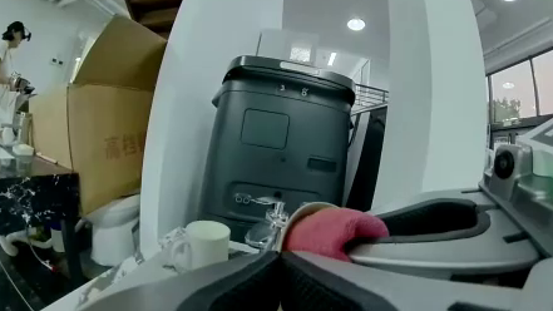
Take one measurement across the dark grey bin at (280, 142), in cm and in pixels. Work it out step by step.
Actual size ≈ 51.5 cm
Edge pixels: (210, 143), (346, 161)
Apparent size = √((346 − 210)² + (161 − 143)²) = 137 px
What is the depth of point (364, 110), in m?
1.01
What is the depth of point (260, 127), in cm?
64.1
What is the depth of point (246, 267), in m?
0.09
